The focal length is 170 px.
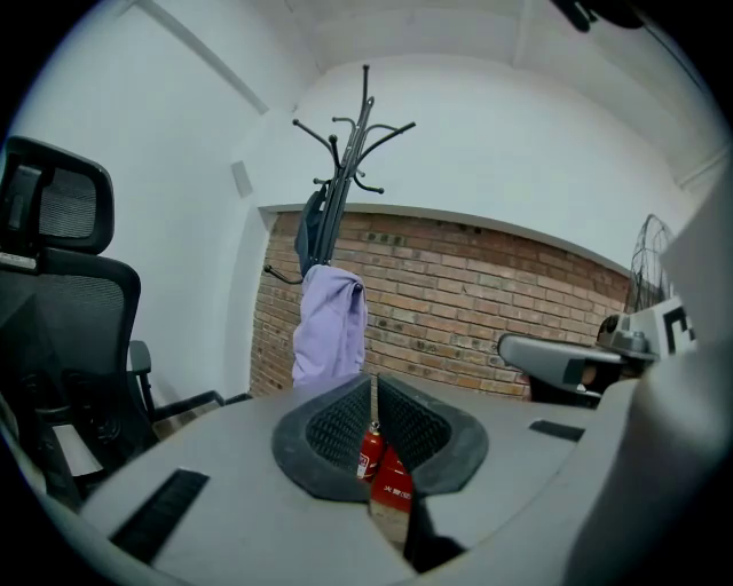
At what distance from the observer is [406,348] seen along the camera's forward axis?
2.517 feet

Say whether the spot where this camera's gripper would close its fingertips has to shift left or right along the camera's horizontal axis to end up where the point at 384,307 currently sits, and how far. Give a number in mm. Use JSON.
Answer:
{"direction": "right", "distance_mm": 67}

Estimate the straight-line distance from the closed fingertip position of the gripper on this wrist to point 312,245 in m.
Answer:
0.401

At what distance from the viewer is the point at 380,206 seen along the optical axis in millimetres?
721

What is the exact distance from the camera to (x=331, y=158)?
2.589ft

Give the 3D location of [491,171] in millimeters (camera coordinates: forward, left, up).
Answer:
(571, -543, 531)

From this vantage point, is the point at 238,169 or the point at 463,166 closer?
the point at 463,166

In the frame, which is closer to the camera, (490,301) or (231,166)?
(490,301)

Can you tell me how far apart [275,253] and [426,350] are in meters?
1.051

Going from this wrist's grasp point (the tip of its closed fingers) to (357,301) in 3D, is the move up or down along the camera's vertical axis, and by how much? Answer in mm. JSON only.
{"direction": "up", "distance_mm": 30}

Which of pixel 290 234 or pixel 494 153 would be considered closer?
pixel 494 153

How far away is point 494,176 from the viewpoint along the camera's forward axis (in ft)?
1.865

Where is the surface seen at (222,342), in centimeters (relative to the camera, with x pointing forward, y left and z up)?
(86.5, 90.7, -32.2)

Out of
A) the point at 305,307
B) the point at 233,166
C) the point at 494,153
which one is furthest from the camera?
the point at 233,166

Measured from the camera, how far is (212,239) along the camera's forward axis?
0.808 metres

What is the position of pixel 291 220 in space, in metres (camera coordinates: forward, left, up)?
(1.009, 0.494, 0.457)

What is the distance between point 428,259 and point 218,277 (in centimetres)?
123.7

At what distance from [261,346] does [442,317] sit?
110.2 centimetres

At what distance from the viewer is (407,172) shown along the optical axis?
674 mm

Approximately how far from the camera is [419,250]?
780mm

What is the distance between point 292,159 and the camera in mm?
873

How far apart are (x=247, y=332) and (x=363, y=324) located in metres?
1.039

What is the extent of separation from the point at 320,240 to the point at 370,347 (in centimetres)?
57.5

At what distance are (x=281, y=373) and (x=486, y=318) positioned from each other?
117.5cm

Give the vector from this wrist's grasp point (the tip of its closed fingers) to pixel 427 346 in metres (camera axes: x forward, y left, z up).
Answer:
(0.630, -0.261, -0.196)

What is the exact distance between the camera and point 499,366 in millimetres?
636

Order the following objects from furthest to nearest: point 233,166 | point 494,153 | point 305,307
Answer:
point 233,166, point 494,153, point 305,307
